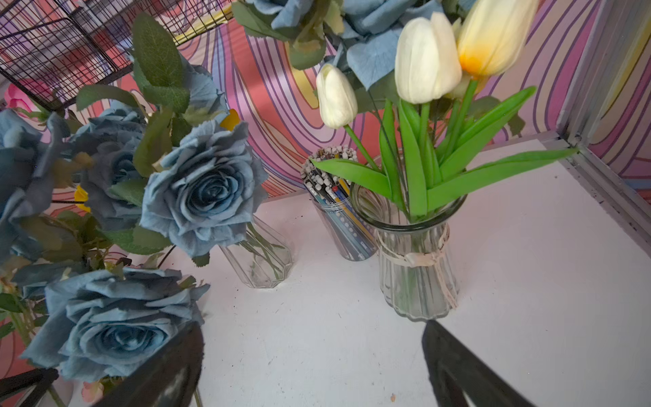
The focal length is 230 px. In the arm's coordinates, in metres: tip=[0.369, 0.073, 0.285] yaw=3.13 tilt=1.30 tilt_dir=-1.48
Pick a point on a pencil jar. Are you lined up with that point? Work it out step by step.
Pencil jar: at (351, 233)
Spot straight below the gripper: below the picture
Offset right in the picture ~ -0.010 m
Offset up in the picture ~ 0.206 m
Picture right, in the arm's axes = (cos(yaw), sin(yaw)) = (cos(3.13), sin(3.13)) = (-1.000, 0.012)
Picture up, in the arm's axes = (-sin(yaw), cos(yaw)) = (-0.012, -1.000)
Move = offset right * picture right + offset up * picture up = -0.010 * (-1.000, 0.012) + 0.206 * (-0.012, -1.000) = (0.008, -0.206) m
Target = tip + move = (0.369, 0.073) + (0.008, -0.206) = (0.377, -0.133) m
Distance to move = sqrt(0.008**2 + (-0.206)**2) = 0.206 m
Lined up (within 0.02 m)? 0.206 >= 0.02, so no
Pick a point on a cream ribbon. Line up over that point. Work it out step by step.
Cream ribbon: at (412, 259)
Spot straight below the gripper: below the picture
Offset right in the picture ~ 0.058 m
Offset up in the picture ~ 0.095 m
Picture right, in the arm's axes = (cos(yaw), sin(yaw)) = (cos(3.13), sin(3.13)) = (-1.000, 0.012)
Picture up, in the arm's axes = (-sin(yaw), cos(yaw)) = (-0.012, -1.000)
Move = offset right * picture right + offset up * picture up = 0.058 * (-1.000, 0.012) + 0.095 * (-0.012, -1.000) = (-0.059, -0.094) m
Target = tip + move = (0.369, 0.073) + (-0.059, -0.094) = (0.310, -0.021) m
Distance to move = sqrt((-0.059)**2 + (-0.094)**2) = 0.111 m
Lined up already (within 0.02 m)? 0.111 >= 0.02, so no
